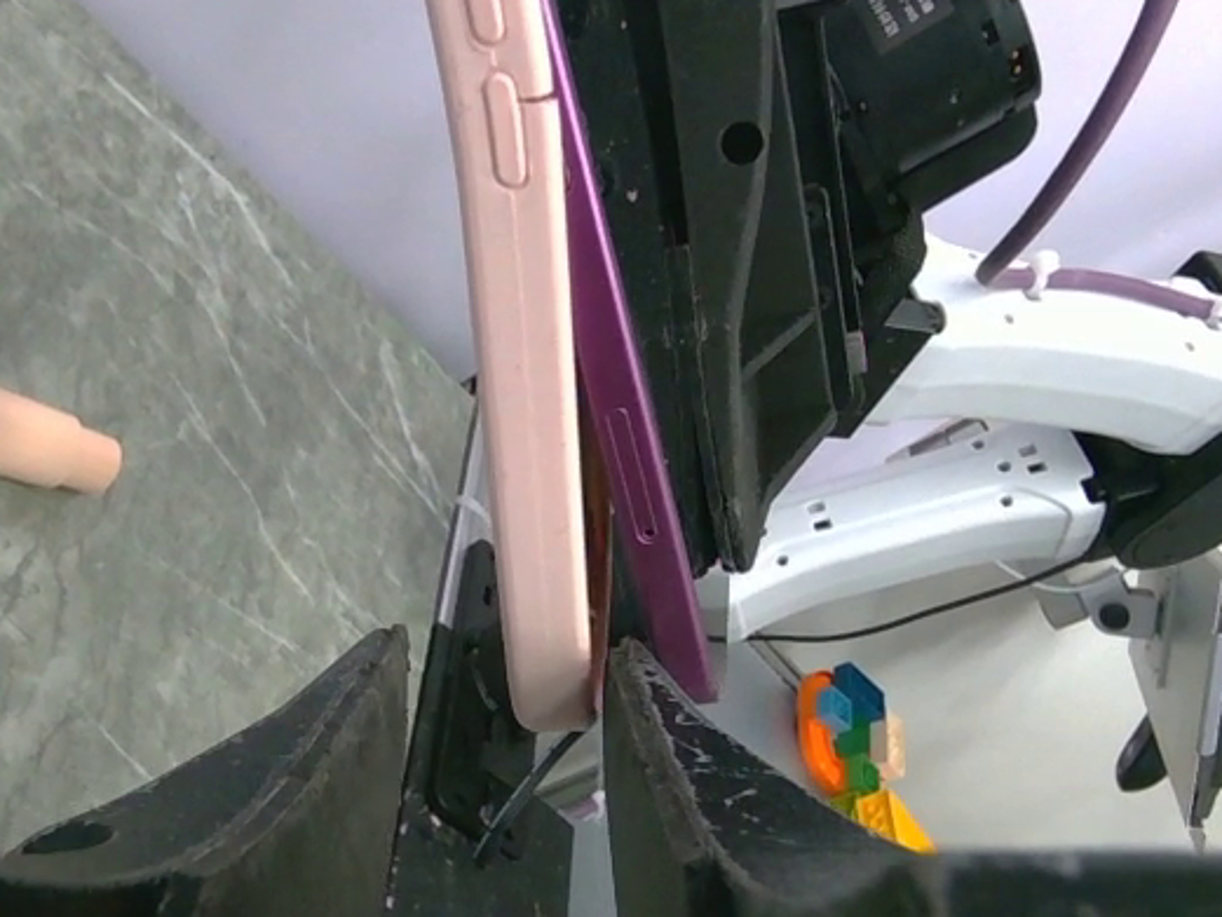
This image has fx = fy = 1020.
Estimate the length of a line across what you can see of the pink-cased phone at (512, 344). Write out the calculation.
True size ≈ 1.1 cm
Opposite edges: (476, 349), (570, 338)
Size in the image = √((570 − 476)² + (349 − 338)²) = 95 px
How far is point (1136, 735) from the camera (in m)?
0.929
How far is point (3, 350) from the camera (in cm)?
42.5
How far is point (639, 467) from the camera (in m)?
0.130
